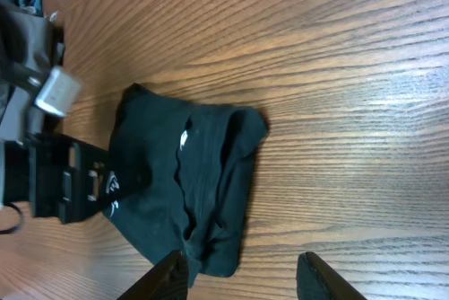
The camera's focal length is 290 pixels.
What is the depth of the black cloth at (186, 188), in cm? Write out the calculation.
Real size ≈ 13.5 cm
Edges: (107, 171), (246, 202)
Apparent size = sqrt((246 - 107)^2 + (202 - 171)^2) = 142 px
Distance from the camera = focal length * real size / apparent size = 290 * 13.5 / 142 = 27.6 cm
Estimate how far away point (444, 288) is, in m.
0.204
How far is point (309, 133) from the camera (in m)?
0.241
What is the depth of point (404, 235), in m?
0.213
